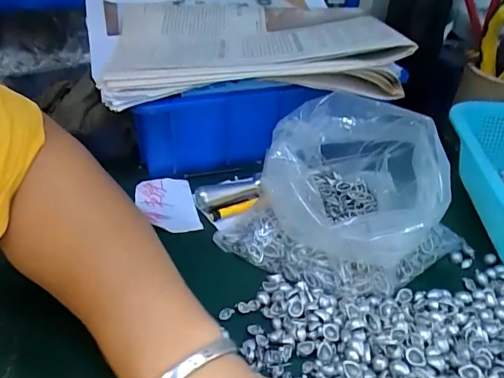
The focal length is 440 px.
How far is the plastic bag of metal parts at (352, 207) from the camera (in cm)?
35.1
